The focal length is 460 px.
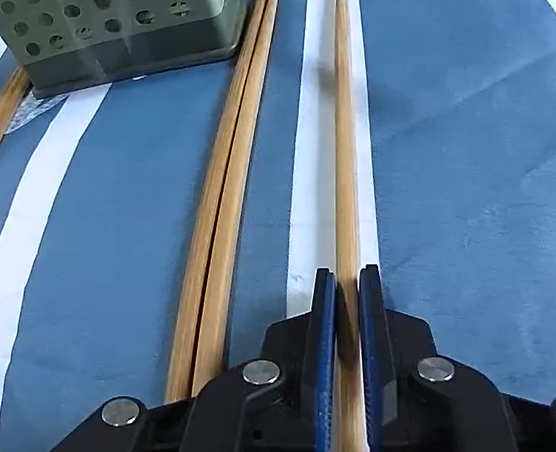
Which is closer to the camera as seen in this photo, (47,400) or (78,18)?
(47,400)

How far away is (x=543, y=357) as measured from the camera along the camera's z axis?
0.10 m

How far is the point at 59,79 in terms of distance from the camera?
0.730 ft

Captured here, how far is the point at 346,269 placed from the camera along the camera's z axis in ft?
0.43

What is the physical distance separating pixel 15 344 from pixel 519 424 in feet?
0.52

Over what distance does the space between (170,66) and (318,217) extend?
0.12 m

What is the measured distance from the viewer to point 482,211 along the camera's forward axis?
0.439 ft

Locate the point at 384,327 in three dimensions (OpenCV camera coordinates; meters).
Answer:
(0.022, 0.022, 0.094)

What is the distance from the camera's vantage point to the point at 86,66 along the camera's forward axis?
8.44 inches

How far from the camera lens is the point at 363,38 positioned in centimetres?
19.4

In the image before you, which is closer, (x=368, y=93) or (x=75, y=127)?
(x=368, y=93)

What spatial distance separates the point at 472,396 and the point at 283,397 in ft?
0.11

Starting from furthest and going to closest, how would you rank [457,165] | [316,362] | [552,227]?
[457,165] > [552,227] > [316,362]

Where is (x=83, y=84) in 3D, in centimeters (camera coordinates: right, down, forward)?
(-10.7, -7.1, 22.2)

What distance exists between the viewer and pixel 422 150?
0.15 meters

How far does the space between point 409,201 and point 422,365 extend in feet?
0.24

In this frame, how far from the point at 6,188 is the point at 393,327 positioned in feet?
0.61

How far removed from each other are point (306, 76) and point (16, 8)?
15.1cm

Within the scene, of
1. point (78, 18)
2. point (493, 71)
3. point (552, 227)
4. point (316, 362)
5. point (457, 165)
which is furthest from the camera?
point (78, 18)

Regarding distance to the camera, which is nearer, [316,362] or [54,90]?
[316,362]

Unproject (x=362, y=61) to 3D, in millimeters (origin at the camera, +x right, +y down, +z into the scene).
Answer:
(35, -70, 185)

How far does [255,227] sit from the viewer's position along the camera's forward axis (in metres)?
0.15

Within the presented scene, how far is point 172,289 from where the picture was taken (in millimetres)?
144
